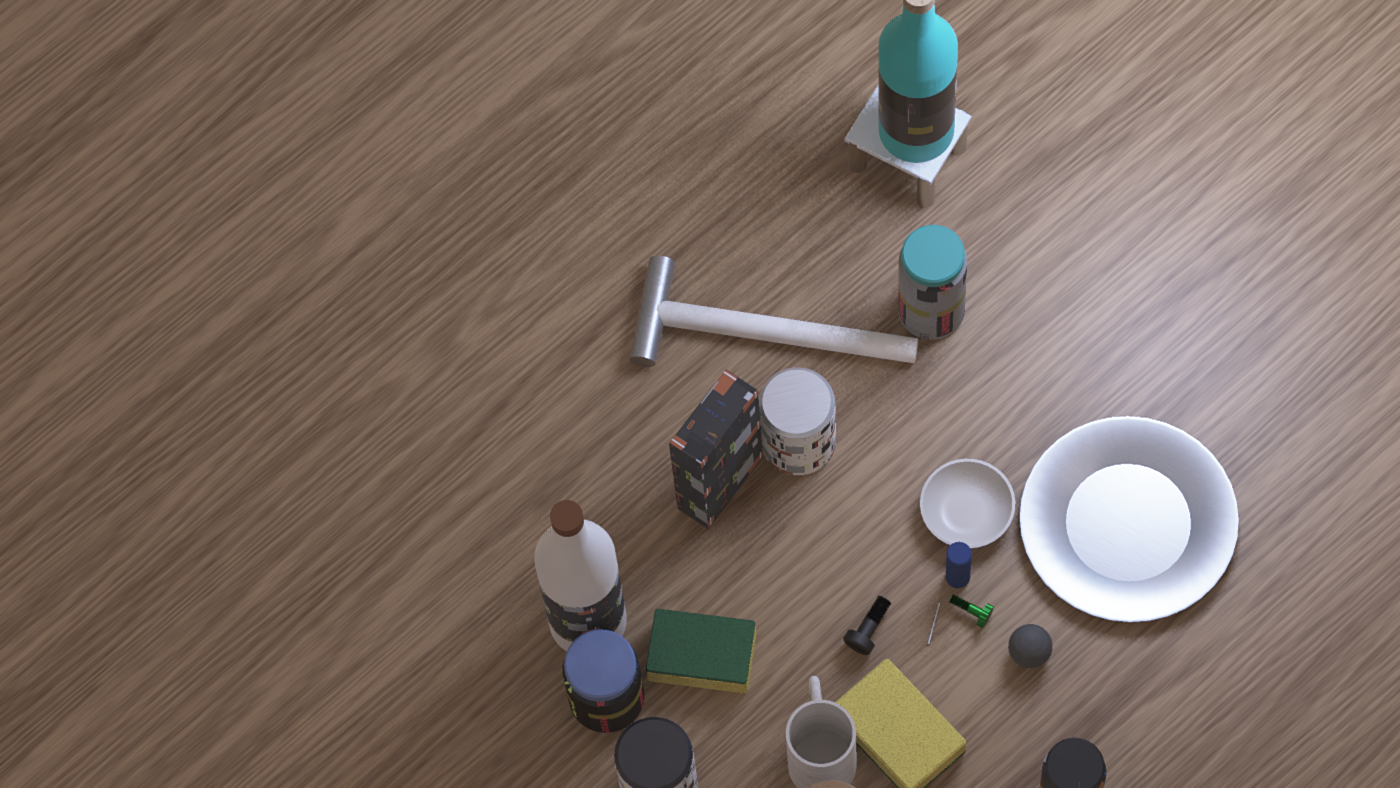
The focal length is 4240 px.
How far into the scene is the plate at column 1129, row 519, counting from the camera in feet? Reply in plain English.
The distance from the camera to the plate at column 1129, row 519 is 13.6 feet.

Could you estimate how far the bottle at column 578, row 576 is from the camera in feet? Reply in plain English.
The bottle at column 578, row 576 appears at a camera distance of 12.9 feet.

Tell me how far into the scene the bolt at column 973, row 609 sits, measured from the camera. In feet, please. Reply in plain English.
The z-distance from the camera to the bolt at column 973, row 609 is 13.4 feet.

For this image, is the box at column 716, row 449 less than 30 feet away from the camera?
Yes.

